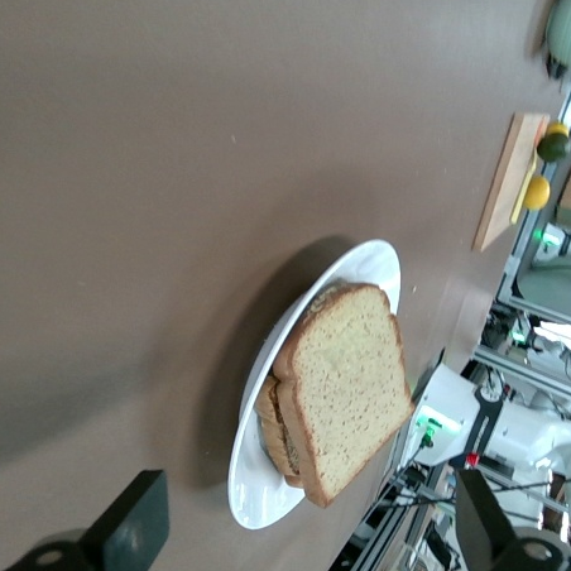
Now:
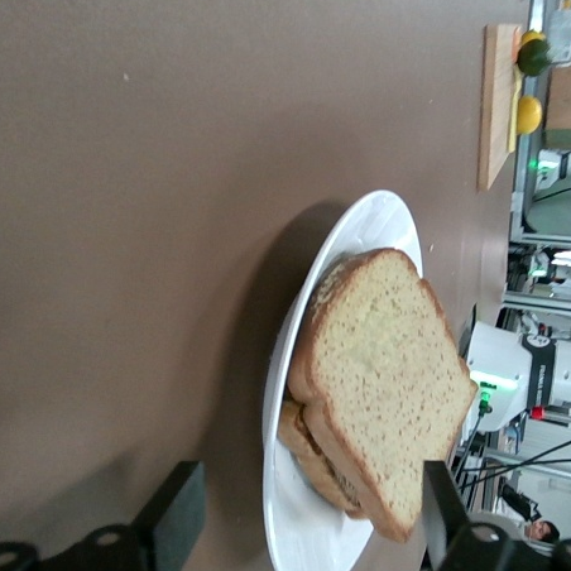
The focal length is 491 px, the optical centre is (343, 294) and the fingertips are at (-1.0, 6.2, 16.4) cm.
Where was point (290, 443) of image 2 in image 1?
[261, 407]
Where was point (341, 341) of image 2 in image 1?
[319, 342]
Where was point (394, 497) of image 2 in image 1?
[326, 470]
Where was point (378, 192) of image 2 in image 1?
[377, 241]
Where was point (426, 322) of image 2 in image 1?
[386, 347]
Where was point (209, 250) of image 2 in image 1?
[248, 253]
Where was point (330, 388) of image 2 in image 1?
[302, 373]
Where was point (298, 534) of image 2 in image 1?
[248, 480]
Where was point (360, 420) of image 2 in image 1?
[317, 404]
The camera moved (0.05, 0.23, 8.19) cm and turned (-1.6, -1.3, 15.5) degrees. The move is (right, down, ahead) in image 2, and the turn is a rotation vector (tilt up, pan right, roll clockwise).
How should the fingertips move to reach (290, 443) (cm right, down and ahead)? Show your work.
Same point in image 1: (261, 407)
Lens distortion: small
Corrected for the turn = (261, 407) rotated by (1.6, 1.3, -15.5) degrees = (304, 409)
Shift in y = 409 - 443 = -34 px
Pixels from centre = 409 - 294 = 115 px
Depth = (focal length × move down - pixels from centre × move ahead) / shift = (491 × 0.23 - 115 × 8.19) / (-34) = (112.93 - 941.85) / (-34) = -828.92 / (-34) = 24.4 cm
Right of the camera = (x - centre x) × depth / focal length = (290 - 343) × 24.4 / 491 = -2.6 cm
Down from the camera = (y - centre y) × depth / focal length = (443 - 294) × 24.4 / 491 = 7.4 cm
Offset = (right, down, depth) - fingertips = (-2.6, 7.4, 24.4) - (-1.0, 6.2, 16.4) = (-1.6, 1.2, 8.0) cm
Would closing now pinch that exact spot? no
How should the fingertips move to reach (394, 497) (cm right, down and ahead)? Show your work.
Same point in image 1: (326, 470)
Lens distortion: small
Corrected for the turn = (326, 470) rotated by (1.6, 1.3, -15.5) degrees = (383, 452)
Shift in y = 452 - 497 = -45 px
Pixels from centre = 452 - 294 = 158 px
Depth = (focal length × move down - pixels from centre × move ahead) / shift = (491 × 0.23 - 158 × 8.19) / (-45) = (112.93 - 1294.02) / (-45) = -1181.09 / (-45) = 26.2 cm
Right of the camera = (x - centre x) × depth / focal length = (394 - 343) × 26.2 / 491 = 2.7 cm
Down from the camera = (y - centre y) × depth / focal length = (497 - 294) × 26.2 / 491 = 10.8 cm
Offset = (right, down, depth) - fingertips = (2.7, 10.8, 26.2) - (-1.0, 6.2, 16.4) = (3.7, 4.6, 9.8) cm
Would closing now pinch that exact spot? no
